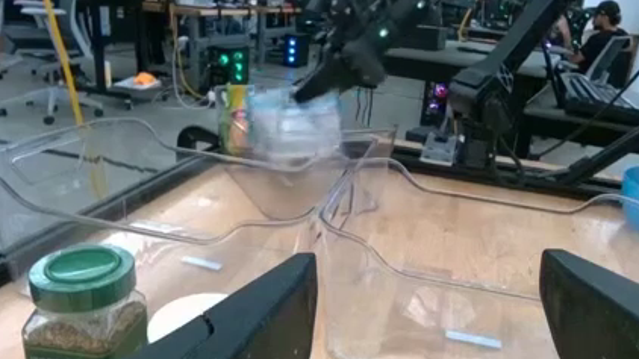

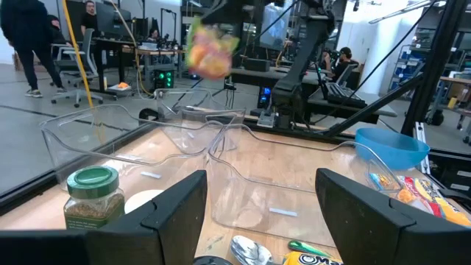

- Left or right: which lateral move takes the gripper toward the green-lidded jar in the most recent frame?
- left
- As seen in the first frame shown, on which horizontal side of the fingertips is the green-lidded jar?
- left
